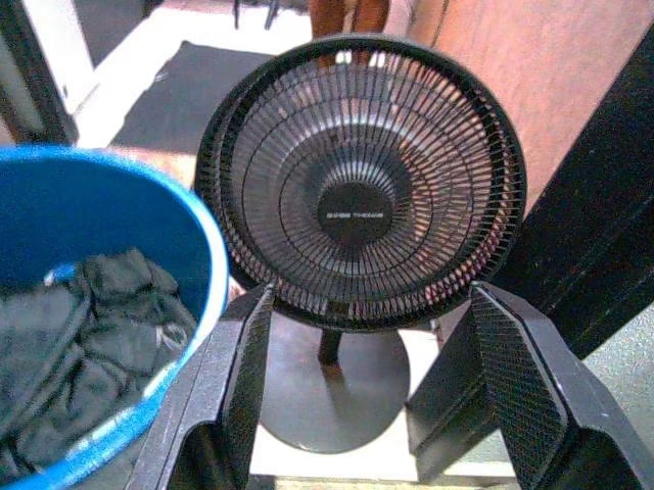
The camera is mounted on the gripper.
* **lens-to-point at (x=39, y=444) distance:** 326 mm
* **depth reading for the point at (x=7, y=79):** 940 mm
* **camera depth of the point at (x=50, y=337):** 358 mm
* **camera-nearest of the point at (x=311, y=420) and the point at (x=221, y=130):** the point at (x=221, y=130)
* **the point at (x=225, y=324) distance from lens:** 88 mm
* **the point at (x=519, y=356) range from camera:** 85 mm
